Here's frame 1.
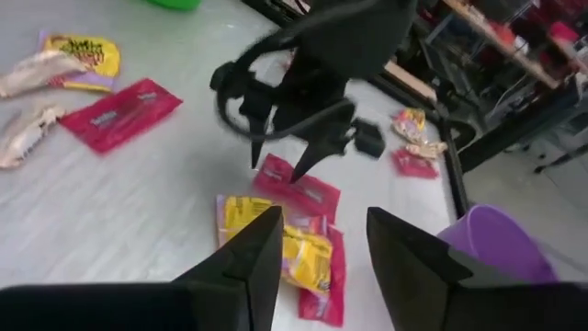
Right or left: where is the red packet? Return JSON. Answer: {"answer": "left"}
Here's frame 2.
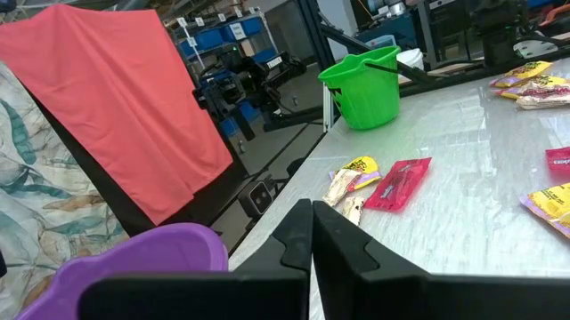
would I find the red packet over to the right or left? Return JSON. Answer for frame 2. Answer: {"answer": "right"}
